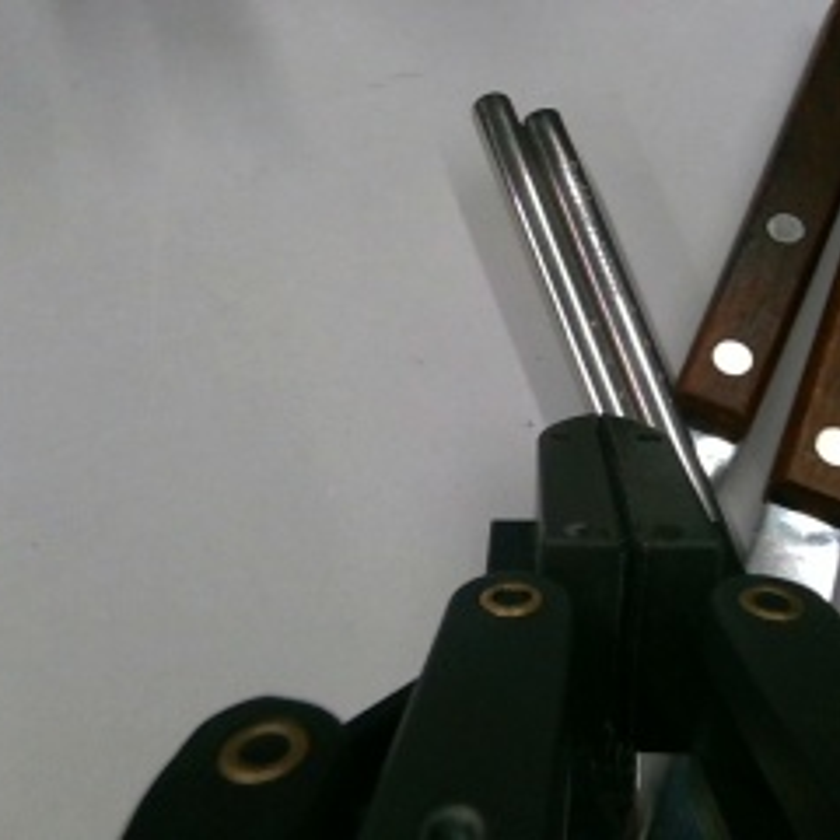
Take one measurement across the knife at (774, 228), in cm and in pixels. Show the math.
Real size: about 1.3 cm
Endpoints: (747, 217), (822, 247)
Apparent size = sqrt((822 - 747)^2 + (247 - 217)^2) = 81 px
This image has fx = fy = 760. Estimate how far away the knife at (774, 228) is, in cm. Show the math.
Depth = focal length * real size / apparent size = 760 * 1.3 / 81 = 12.2 cm
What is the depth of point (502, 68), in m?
0.156
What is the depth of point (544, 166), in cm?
13.8
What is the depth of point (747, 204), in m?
0.140
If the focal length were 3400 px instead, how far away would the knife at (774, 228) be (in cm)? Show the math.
Depth = focal length * real size / apparent size = 3400 * 1.3 / 81 = 54.6 cm
